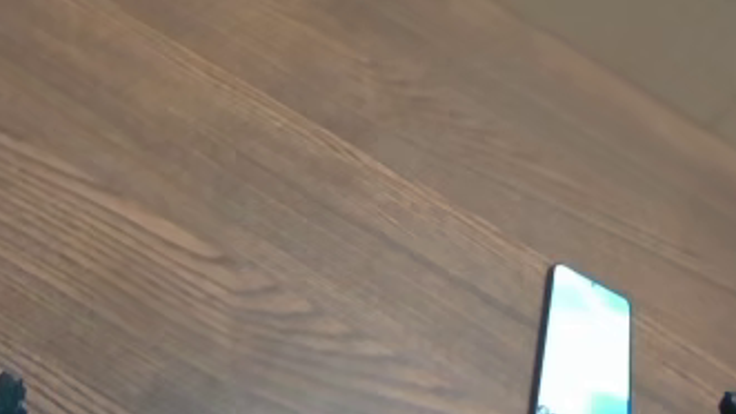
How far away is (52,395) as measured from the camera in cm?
38.0

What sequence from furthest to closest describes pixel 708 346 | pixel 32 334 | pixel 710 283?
pixel 710 283
pixel 708 346
pixel 32 334

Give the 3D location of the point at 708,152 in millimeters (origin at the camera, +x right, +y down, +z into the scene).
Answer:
(402, -65, 843)

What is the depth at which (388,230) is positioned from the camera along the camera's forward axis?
550 millimetres

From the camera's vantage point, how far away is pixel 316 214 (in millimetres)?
531

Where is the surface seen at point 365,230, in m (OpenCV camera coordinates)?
(-0.001, 0.017, 0.542)

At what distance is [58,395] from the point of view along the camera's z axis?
381 millimetres

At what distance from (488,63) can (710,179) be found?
0.29 metres

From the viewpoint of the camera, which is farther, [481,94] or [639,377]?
[481,94]

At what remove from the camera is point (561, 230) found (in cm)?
63.8

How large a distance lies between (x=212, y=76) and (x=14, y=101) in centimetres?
15.0

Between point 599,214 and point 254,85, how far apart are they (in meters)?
0.34

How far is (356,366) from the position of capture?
1.528 feet

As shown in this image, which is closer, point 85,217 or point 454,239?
point 85,217

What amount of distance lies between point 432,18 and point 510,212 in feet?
0.87

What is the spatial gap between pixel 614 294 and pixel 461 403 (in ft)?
0.63

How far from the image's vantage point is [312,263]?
50.1cm

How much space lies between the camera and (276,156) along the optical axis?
552 millimetres

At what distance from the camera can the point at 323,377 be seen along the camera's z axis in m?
0.45

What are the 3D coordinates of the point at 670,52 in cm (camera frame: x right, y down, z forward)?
(36.0, -18.4, 84.5)

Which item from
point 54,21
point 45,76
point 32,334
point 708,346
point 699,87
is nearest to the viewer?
point 32,334

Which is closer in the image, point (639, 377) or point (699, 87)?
point (639, 377)

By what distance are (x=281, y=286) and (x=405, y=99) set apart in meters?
0.26
